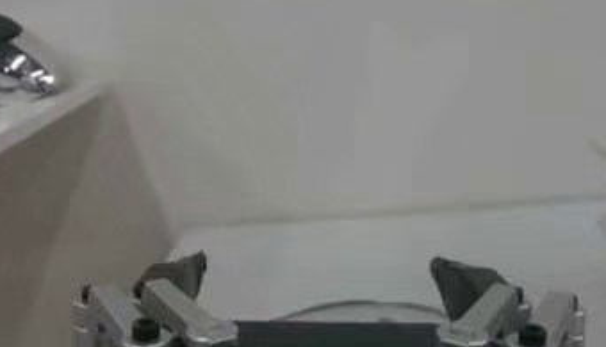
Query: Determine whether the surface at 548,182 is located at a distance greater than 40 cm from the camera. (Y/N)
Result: Y.
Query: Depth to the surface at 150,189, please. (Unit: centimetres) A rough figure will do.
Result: 76 cm.
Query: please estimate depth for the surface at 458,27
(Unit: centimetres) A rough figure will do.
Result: 64 cm.
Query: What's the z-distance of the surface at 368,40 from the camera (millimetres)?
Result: 656 mm.
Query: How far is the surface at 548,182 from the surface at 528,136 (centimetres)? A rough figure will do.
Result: 6 cm.
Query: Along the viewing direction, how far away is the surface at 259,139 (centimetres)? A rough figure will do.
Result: 72 cm.
